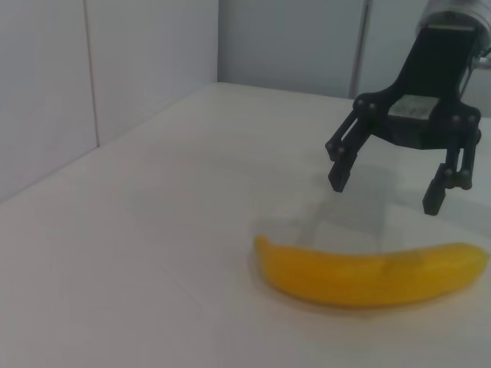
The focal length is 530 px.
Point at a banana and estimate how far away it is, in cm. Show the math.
Pixel: (368, 276)
Opposite edges: (261, 271), (477, 277)
Apparent size = √((477 − 261)² + (277 − 271)²) = 216 px
True size ≈ 16.6 cm
Depth = focal length × true size / apparent size = 530 × 16.6 / 216 = 40.7 cm
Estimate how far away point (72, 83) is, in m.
0.58
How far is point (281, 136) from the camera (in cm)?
69.8
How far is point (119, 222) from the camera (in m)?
0.50
